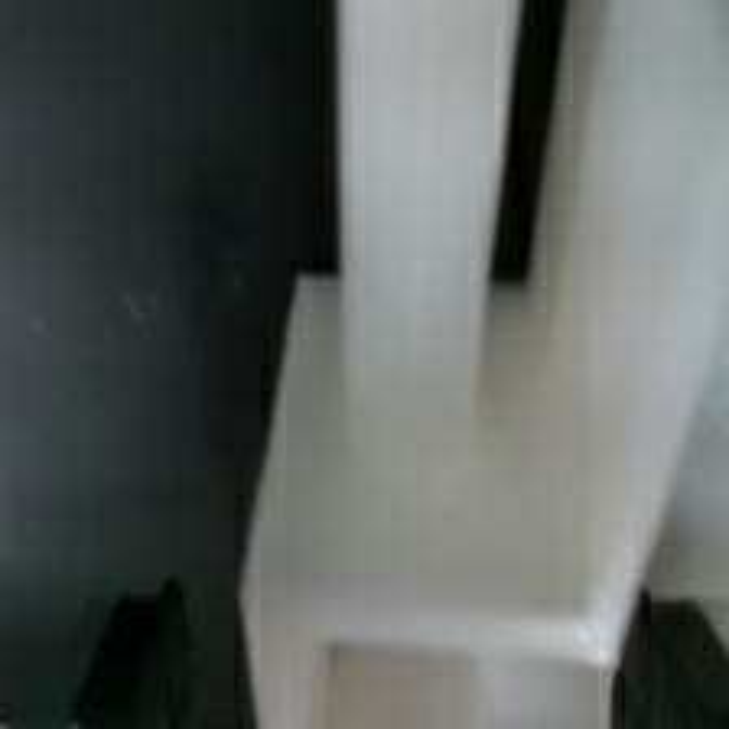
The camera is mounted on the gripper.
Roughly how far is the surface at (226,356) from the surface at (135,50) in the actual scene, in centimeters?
2.6 centimeters
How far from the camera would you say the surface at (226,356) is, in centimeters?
7.7 centimeters
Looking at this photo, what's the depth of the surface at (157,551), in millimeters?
93 millimeters
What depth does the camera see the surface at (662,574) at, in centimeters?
8.6 centimeters
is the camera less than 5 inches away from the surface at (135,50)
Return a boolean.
true
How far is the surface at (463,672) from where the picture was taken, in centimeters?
9.3 centimeters
